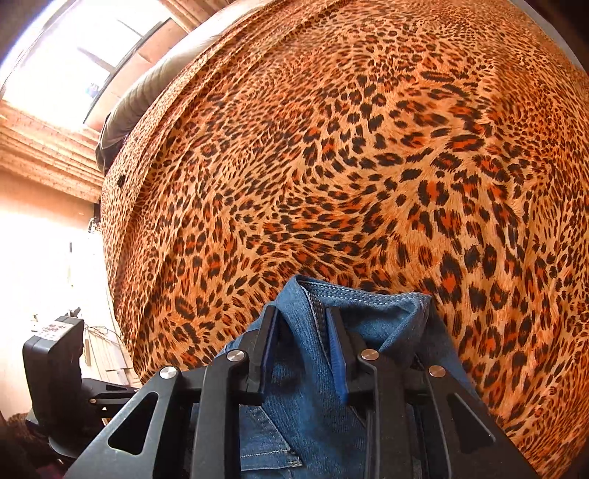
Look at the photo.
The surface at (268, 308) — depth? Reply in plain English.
About 11.3 cm.
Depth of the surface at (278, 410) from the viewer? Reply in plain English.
Close to 10.2 cm.
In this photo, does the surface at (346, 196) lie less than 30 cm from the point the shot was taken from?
Yep.
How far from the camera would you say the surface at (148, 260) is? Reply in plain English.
Around 23.8 cm.
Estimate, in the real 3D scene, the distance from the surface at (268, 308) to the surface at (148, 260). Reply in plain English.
Looks like 21.5 cm.
